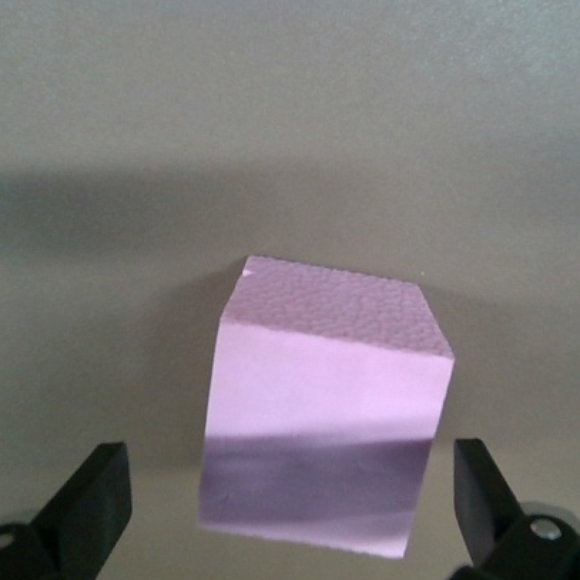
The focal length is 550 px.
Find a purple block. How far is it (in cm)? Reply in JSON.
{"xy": [334, 365], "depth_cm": 12.5}
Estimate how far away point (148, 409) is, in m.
0.198
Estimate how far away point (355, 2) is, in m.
0.165
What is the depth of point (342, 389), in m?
0.126
